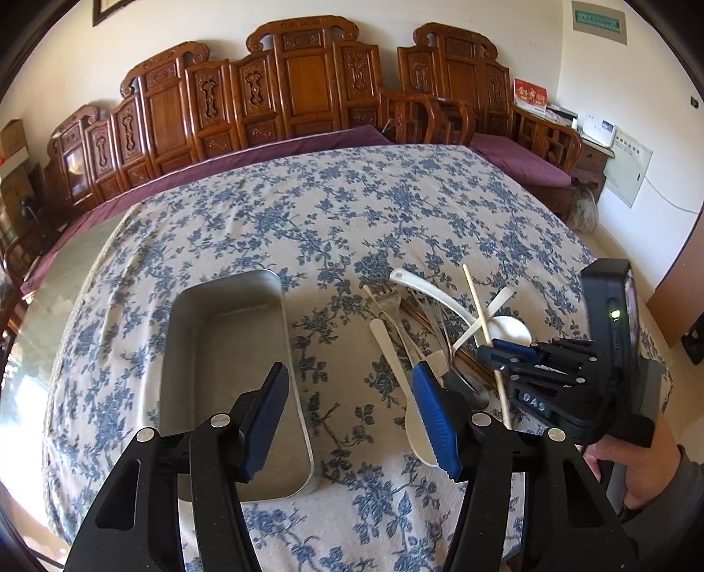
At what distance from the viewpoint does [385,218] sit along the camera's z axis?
0.397 m

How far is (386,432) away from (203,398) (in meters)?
0.176

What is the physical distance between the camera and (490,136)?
1.111 m

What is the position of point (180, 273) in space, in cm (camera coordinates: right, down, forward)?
(-25.4, -3.8, 34.2)

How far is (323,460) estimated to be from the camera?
0.191 meters

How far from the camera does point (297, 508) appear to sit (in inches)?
6.46

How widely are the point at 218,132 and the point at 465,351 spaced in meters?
1.328

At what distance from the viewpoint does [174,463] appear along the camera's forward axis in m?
0.062

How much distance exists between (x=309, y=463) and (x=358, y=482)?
0.141ft

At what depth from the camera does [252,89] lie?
0.898m

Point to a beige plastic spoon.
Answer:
(416, 423)

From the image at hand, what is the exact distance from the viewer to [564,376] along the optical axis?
0.139 meters

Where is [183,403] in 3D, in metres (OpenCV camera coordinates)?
(-0.155, 0.096, 0.202)

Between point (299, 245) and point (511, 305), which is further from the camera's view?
point (299, 245)

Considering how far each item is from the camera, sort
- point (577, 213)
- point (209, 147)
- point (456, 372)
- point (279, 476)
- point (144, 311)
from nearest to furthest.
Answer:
point (279, 476) < point (456, 372) < point (144, 311) < point (209, 147) < point (577, 213)

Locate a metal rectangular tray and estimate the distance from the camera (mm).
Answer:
[229,343], 263 mm

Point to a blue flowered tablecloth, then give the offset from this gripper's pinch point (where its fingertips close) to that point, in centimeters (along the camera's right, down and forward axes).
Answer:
(396, 198), offset (7.8, -20.9, 31.0)

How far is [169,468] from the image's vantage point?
6.1 cm

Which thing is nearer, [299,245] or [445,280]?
[445,280]

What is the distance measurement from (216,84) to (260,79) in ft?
0.706
